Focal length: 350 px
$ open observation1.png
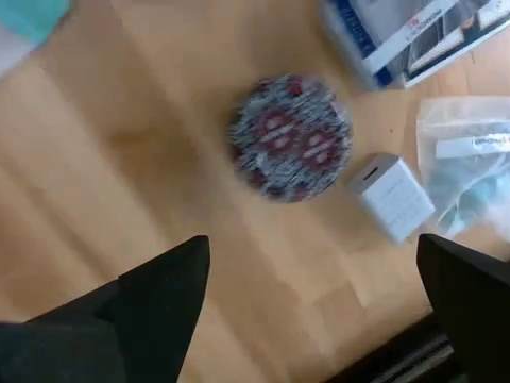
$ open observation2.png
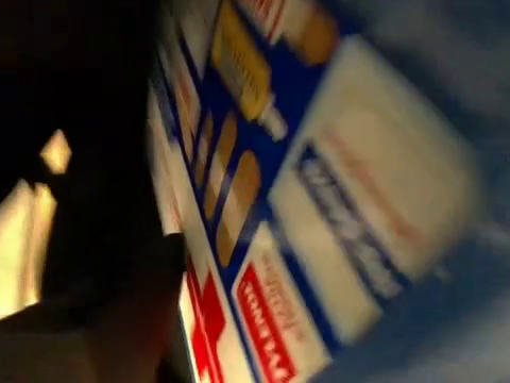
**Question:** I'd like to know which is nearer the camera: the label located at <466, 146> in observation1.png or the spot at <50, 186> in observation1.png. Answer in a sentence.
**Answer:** Comparing how far the label located at <466, 146> in observation1.png and the spot at <50, 186> in observation1.png are from the camera, the nearer is the spot at <50, 186> in observation1.png.

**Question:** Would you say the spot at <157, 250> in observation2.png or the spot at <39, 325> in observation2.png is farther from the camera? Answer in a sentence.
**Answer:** Of the two, the spot at <157, 250> in observation2.png and the spot at <39, 325> in observation2.png, the farther is the spot at <157, 250> in observation2.png.

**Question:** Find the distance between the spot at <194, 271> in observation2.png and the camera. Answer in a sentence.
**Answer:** The spot at <194, 271> in observation2.png appears at a camera distance of 9.4 cm.

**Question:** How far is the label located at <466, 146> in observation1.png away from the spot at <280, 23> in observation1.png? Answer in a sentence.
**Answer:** The distance of the label located at <466, 146> in observation1.png from the spot at <280, 23> in observation1.png is about 14.4 cm.

